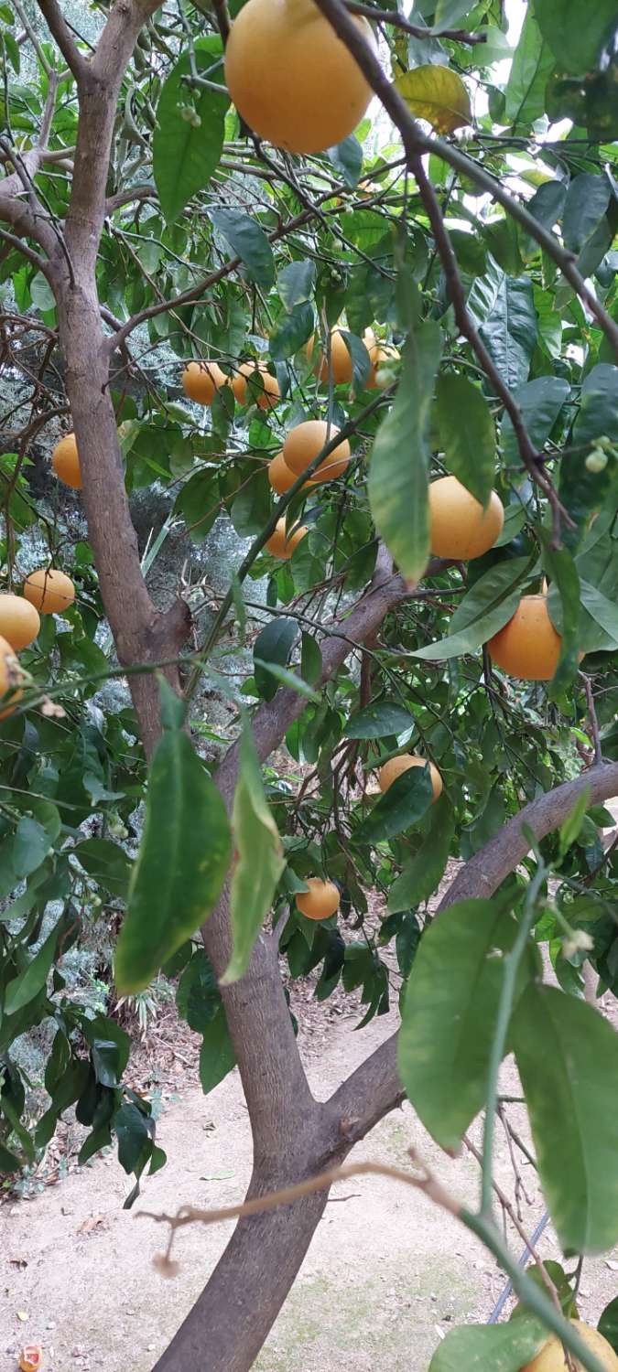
Measure the width of the ripe orange at (461, 520) from the image. Answer: 2.7 inches
Give me the depth of the ripe orange at (461, 520). Answer: 38.5 inches
